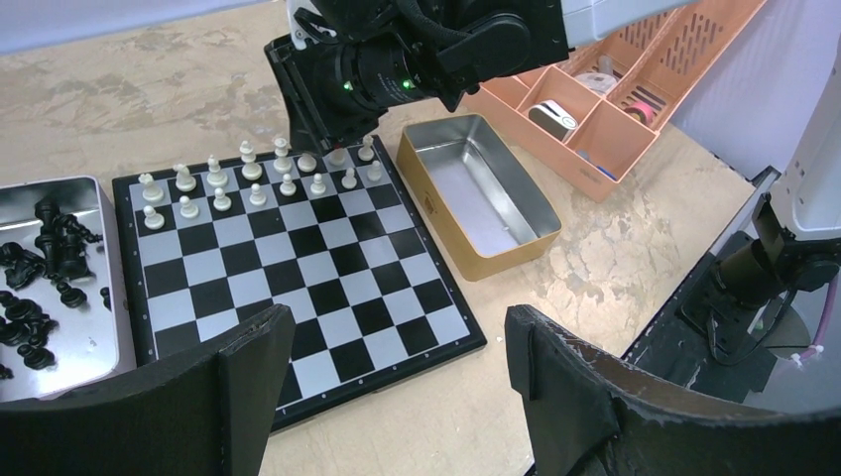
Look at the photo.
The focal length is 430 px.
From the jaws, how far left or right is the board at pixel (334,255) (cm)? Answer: Maybe 8 centimetres left.
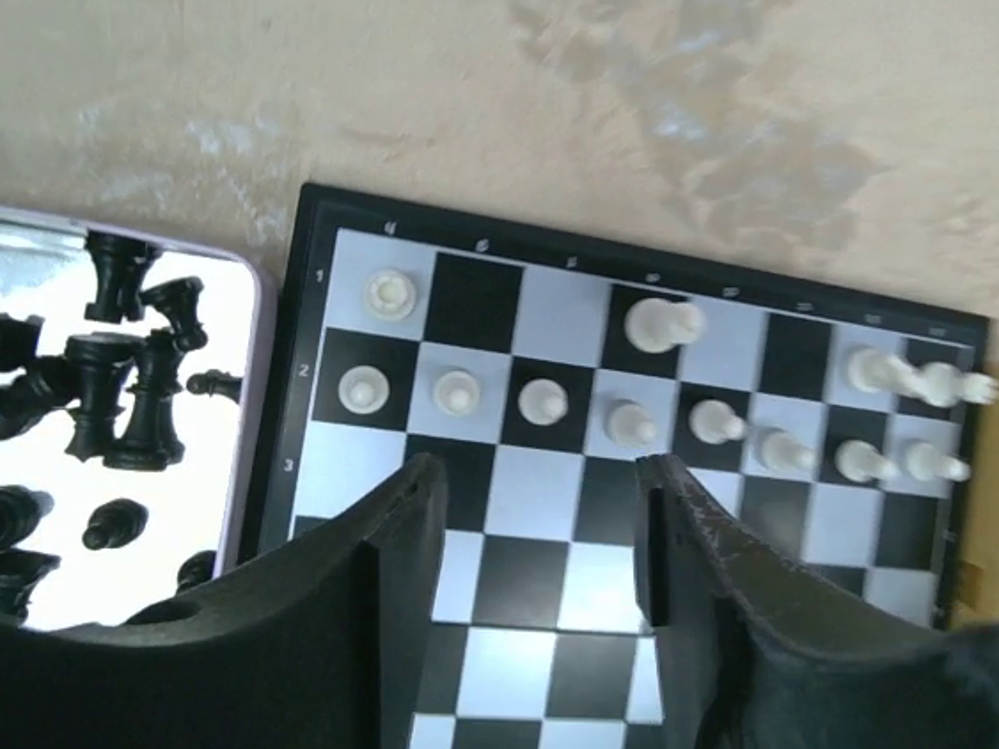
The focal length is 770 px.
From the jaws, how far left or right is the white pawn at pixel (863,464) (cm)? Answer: Maybe 12 centimetres right.
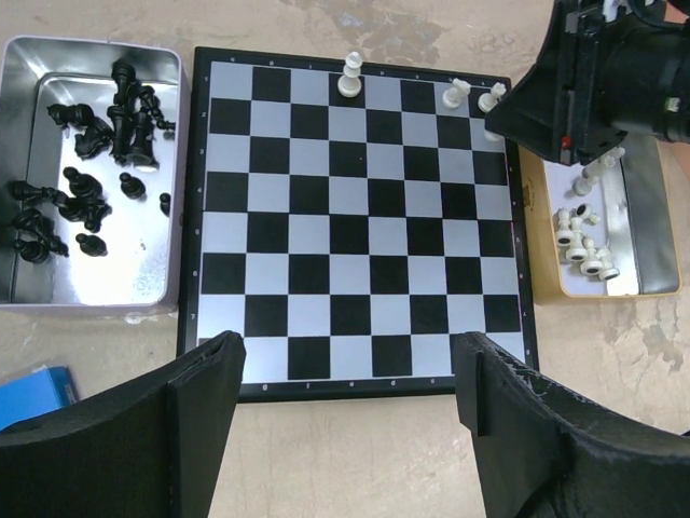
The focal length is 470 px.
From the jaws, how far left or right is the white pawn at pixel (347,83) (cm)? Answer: Maybe 2 centimetres left.
